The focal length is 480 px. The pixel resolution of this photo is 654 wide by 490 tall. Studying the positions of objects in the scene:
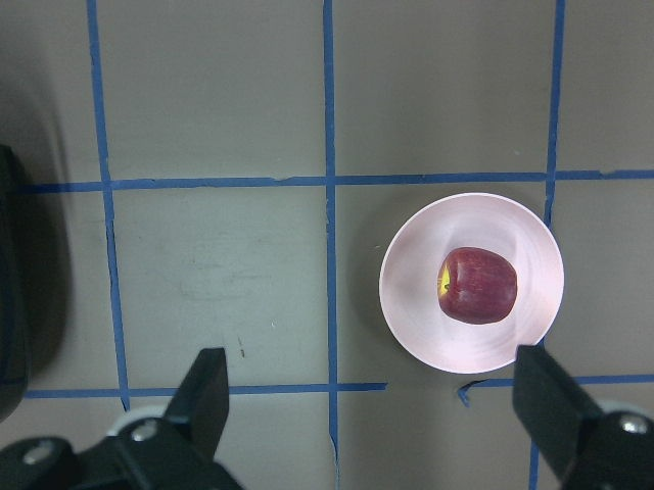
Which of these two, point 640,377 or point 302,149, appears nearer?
point 302,149

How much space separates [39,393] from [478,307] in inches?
19.62

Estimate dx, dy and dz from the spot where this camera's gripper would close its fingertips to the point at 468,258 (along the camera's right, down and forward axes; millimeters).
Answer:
(119, -23, 311)

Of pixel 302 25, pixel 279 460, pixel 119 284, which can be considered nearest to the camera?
pixel 302 25

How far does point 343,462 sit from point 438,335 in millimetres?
193

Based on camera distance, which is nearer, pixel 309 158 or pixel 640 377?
pixel 309 158

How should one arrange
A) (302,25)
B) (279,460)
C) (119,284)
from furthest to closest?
(279,460) > (119,284) > (302,25)

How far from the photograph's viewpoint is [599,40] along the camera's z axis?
0.502 m

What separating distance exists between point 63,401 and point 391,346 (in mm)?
383

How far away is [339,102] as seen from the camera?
50.6cm

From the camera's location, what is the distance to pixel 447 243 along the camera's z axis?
528 mm

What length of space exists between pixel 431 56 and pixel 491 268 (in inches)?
9.04

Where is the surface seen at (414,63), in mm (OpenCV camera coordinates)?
(83, -189, 502)

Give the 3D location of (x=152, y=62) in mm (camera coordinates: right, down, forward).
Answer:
(-189, -187, 495)

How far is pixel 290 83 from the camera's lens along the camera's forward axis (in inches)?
19.76

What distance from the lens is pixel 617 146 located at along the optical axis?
0.520m

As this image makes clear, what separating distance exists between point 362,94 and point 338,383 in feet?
1.065

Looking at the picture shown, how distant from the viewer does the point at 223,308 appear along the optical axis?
53.7 centimetres

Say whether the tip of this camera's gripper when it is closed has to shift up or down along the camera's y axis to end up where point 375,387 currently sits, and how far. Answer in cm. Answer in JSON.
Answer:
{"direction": "down", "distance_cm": 12.9}

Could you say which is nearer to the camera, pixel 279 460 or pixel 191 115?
pixel 191 115

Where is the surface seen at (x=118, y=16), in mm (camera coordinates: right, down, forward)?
(-222, -232, 487)

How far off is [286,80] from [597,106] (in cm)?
33.4

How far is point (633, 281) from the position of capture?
0.544m

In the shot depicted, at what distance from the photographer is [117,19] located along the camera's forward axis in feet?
1.601

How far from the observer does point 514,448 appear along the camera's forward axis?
1.878ft

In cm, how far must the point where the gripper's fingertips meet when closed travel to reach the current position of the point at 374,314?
38.7

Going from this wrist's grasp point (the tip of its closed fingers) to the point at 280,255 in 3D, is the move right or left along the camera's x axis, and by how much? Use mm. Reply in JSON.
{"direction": "left", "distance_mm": 72}
